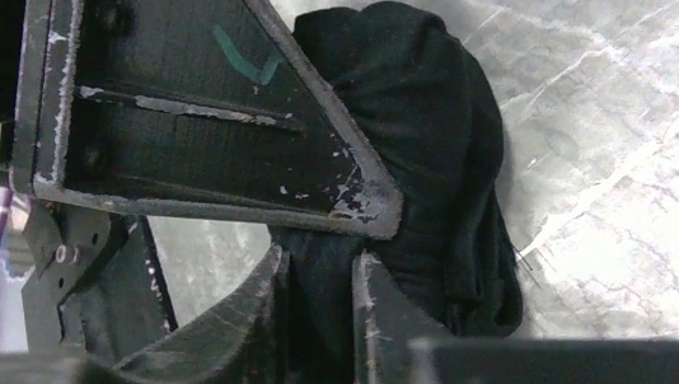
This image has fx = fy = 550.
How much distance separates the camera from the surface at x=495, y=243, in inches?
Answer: Around 5.9 inches.
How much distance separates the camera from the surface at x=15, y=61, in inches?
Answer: Around 4.6 inches.
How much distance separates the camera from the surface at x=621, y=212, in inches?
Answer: Around 5.4 inches.
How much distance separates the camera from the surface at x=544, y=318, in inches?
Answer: Around 5.7 inches.
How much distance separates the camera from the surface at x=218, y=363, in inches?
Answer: Around 2.9 inches.
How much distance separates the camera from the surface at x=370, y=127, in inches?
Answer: Around 5.4 inches.
